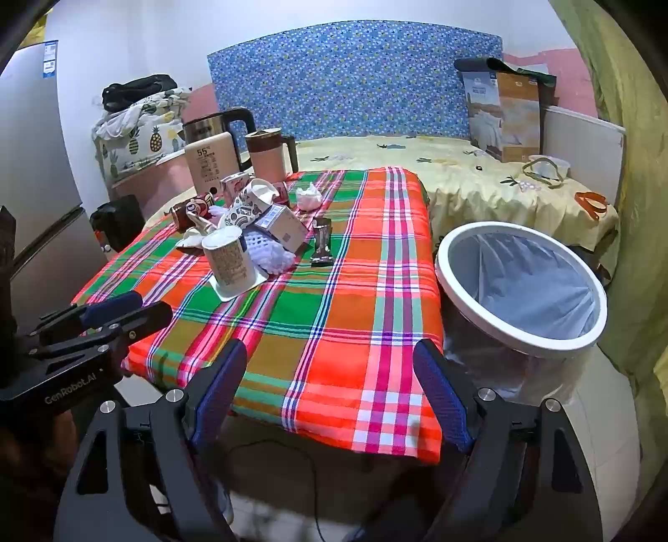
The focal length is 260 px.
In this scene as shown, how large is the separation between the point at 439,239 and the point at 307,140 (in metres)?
1.175

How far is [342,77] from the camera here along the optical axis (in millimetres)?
1215

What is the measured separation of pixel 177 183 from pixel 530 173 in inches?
66.28

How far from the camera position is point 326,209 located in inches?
16.38

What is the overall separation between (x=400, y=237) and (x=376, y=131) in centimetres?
140.7

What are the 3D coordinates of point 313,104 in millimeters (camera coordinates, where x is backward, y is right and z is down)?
(-1345, -76, -1081)

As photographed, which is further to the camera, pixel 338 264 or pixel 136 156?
pixel 136 156

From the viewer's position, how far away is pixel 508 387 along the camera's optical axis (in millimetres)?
187

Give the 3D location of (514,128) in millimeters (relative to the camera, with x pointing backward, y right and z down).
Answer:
(-878, 964, -756)

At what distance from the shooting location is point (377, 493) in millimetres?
430

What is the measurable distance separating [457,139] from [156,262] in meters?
1.697

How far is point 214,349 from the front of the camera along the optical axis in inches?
8.20

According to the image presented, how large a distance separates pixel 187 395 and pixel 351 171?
1.992 feet

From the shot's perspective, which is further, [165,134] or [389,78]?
[389,78]

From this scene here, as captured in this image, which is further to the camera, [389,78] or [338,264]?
[389,78]

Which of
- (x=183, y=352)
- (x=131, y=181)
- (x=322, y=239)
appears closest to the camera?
(x=183, y=352)

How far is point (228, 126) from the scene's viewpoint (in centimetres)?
55.1

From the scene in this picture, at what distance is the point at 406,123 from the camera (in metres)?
1.341

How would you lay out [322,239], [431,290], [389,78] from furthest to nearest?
[389,78]
[322,239]
[431,290]

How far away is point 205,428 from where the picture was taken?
2.45 inches

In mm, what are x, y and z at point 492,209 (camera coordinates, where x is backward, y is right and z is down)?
(-628, 495, -198)

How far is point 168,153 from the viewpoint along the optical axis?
39.68 inches

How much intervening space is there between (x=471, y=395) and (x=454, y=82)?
1.777m
